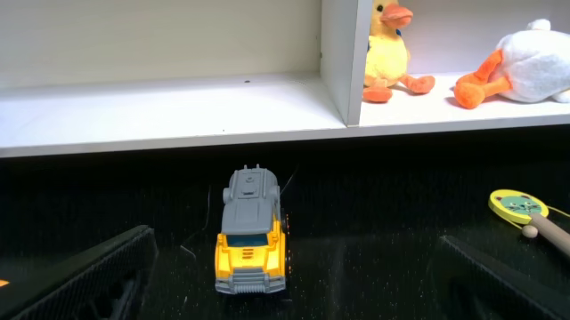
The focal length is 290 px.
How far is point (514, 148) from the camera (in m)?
0.430
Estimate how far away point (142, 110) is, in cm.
35.7
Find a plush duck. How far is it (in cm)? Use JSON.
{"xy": [388, 54], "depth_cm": 33.2}
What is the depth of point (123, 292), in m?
0.085
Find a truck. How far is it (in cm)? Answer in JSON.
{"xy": [252, 253], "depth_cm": 22.3}
